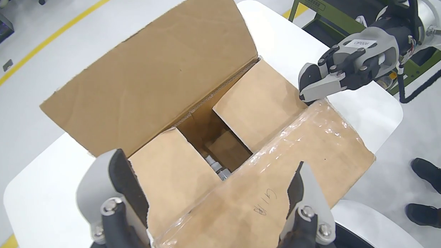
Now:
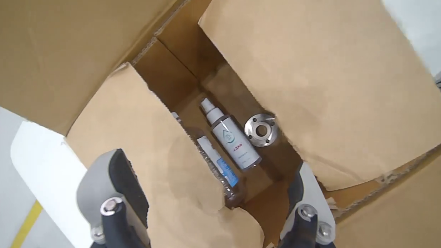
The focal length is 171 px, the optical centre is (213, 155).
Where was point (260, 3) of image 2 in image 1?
[248, 101]
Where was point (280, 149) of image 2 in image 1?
hidden
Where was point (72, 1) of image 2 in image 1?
[152, 91]
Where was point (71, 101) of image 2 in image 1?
[130, 144]
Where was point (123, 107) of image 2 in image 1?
[166, 150]
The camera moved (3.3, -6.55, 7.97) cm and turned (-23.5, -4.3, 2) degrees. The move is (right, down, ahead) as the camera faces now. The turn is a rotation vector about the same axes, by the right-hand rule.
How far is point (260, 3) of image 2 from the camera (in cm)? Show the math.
Match in image 1: (248, 101)
Lens distortion: too large to triangulate
Depth by eye ~ 14.5 cm
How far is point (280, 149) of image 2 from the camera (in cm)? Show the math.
Match in image 1: hidden, so can't triangulate
Depth by eye ~ 29.1 cm
